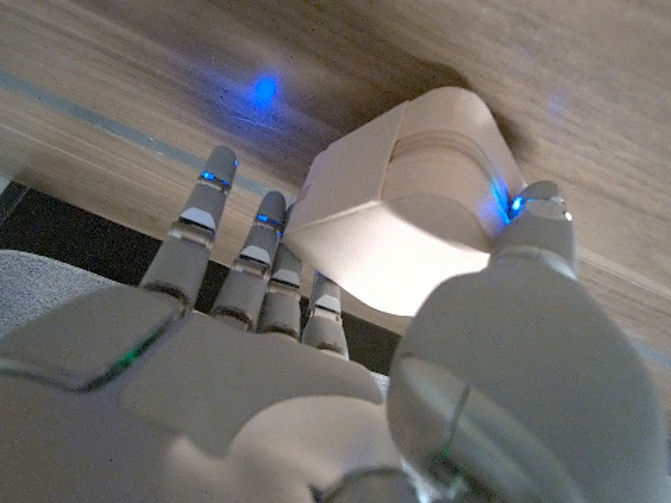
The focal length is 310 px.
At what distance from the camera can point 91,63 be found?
18.3cm

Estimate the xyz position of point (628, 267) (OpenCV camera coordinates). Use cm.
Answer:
(17.4, 0.9, 18.1)

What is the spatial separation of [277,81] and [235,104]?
1.38 inches

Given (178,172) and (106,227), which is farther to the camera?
(106,227)

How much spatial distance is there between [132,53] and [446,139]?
168 mm

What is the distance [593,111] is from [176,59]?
18.7cm

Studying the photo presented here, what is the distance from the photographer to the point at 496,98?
0.405 feet

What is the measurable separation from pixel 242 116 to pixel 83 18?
0.272 feet

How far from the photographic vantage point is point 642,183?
0.439 feet

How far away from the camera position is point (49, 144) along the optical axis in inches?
11.72

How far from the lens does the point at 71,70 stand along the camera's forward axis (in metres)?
0.194

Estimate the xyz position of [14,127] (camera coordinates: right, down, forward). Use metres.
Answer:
(-0.295, -0.105, 0.291)

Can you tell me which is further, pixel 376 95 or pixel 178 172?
pixel 178 172

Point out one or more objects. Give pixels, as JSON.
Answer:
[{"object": "jewelry box", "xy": [408, 215]}]

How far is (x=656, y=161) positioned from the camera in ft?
0.405

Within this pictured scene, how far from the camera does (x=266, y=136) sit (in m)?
0.187

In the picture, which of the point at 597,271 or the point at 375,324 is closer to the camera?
the point at 597,271

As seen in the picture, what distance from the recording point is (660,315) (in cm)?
21.2
